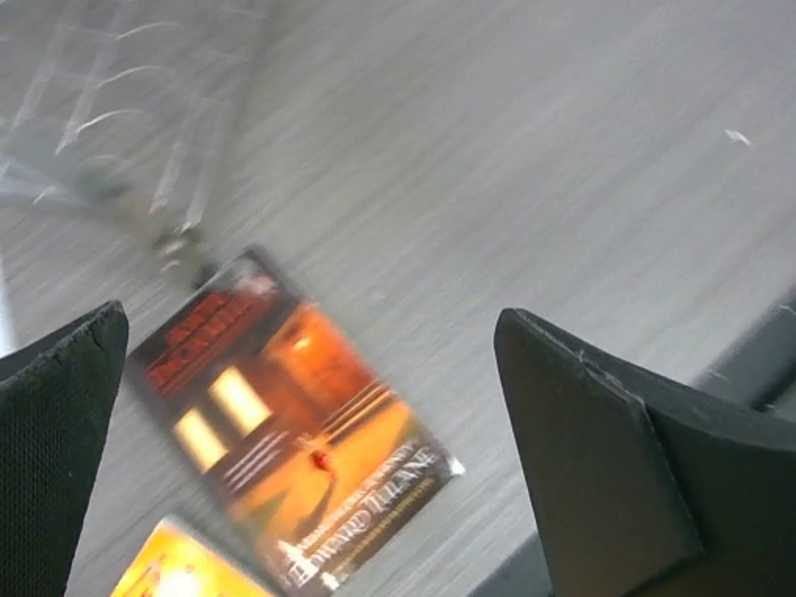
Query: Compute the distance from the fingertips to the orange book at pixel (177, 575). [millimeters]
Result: 292
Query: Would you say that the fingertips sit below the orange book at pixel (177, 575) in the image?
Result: no
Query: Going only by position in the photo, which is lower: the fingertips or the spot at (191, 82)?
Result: the fingertips
